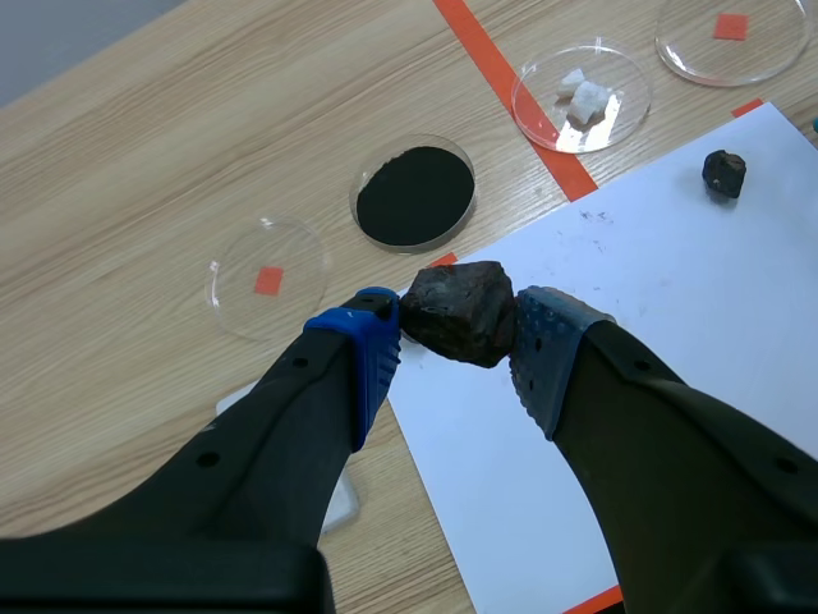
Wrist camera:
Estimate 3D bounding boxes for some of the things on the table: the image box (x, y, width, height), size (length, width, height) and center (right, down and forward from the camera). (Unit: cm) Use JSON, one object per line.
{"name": "white plastic object", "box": [569, 82, 30, 42], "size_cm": [2.5, 1.6, 1.5], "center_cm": [11.8, -13.5, 33.5]}

